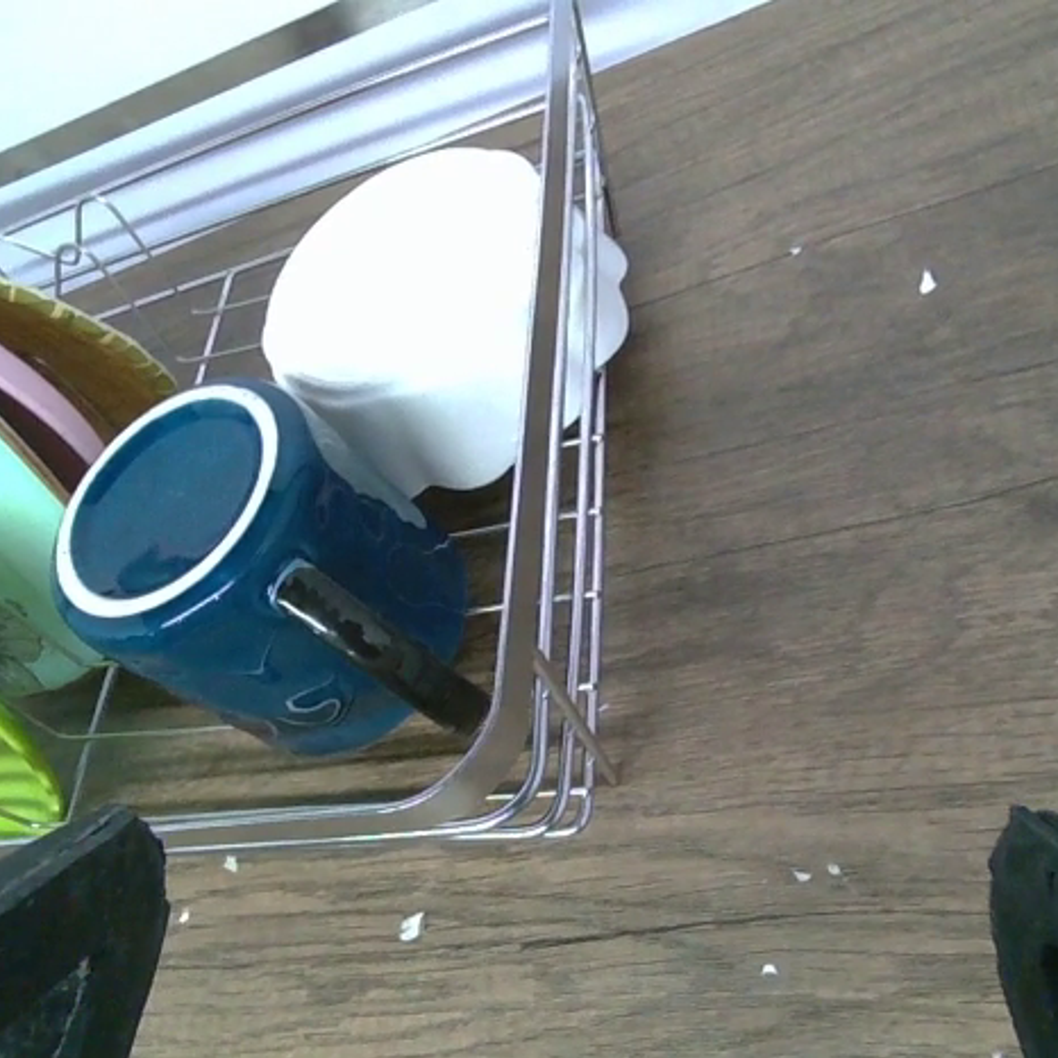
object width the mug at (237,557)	7.9 cm
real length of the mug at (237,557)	11.4 cm
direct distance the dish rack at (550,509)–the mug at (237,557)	7.6 cm
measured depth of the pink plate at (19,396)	26.8 cm
